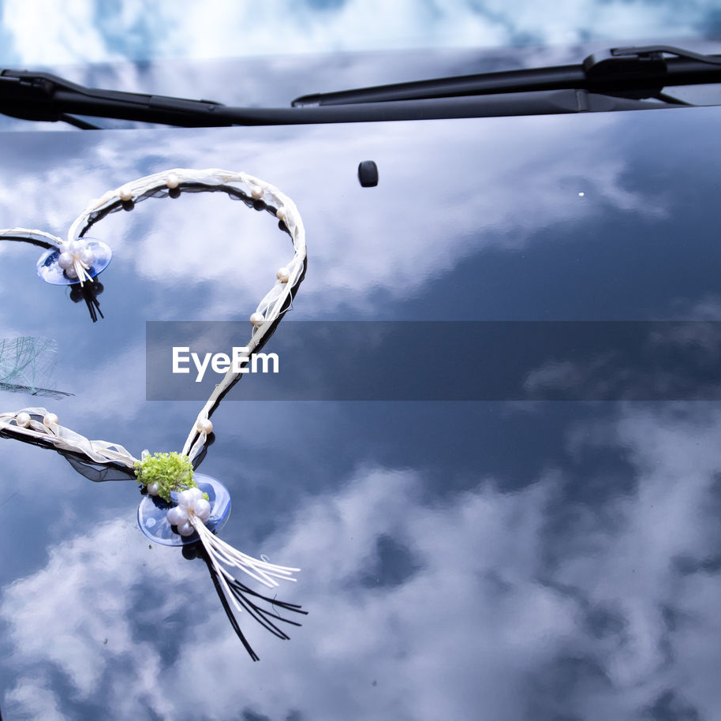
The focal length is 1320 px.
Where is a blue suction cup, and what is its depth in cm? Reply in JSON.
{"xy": [160, 510], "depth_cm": 93.3}
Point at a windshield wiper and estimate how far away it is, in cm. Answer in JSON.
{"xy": [193, 112], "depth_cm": 121.1}
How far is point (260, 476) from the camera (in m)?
0.940
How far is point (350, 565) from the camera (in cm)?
88.8
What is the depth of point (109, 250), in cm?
110.0
